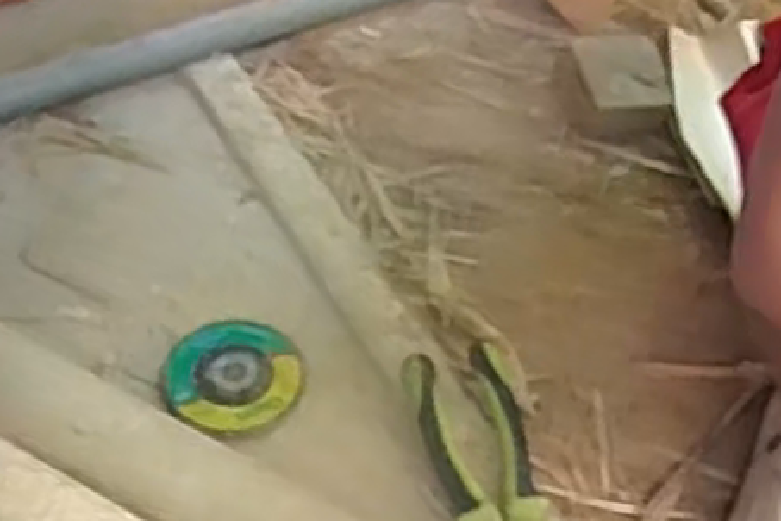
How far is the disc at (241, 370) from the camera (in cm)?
82.4
